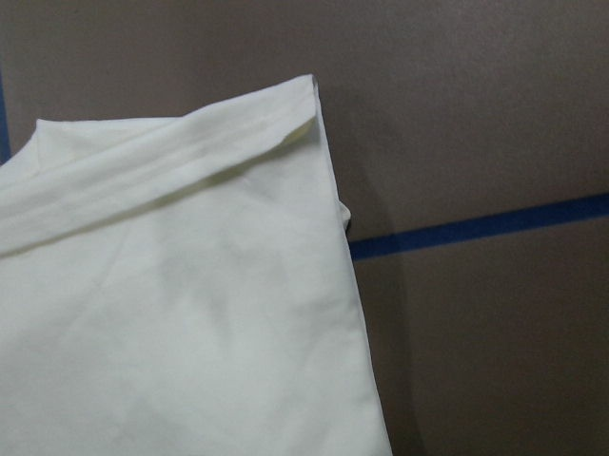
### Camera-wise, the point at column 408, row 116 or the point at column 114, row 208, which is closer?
the point at column 408, row 116

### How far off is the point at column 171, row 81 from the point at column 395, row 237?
about 15.9 centimeters

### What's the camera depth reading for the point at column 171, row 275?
about 24.1 centimeters

